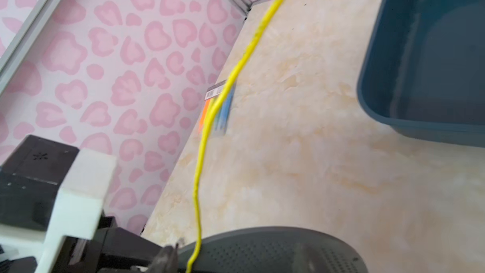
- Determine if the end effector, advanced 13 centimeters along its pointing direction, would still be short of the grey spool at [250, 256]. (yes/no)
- No.
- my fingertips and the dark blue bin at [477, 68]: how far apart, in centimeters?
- Something like 34 centimeters.
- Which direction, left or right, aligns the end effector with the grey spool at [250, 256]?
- Easy: right.
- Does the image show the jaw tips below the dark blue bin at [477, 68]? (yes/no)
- Yes.
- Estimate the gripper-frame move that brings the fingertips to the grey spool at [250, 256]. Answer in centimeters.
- You'd move 1 centimeter to the right, 7 centimeters down and 6 centimeters forward.
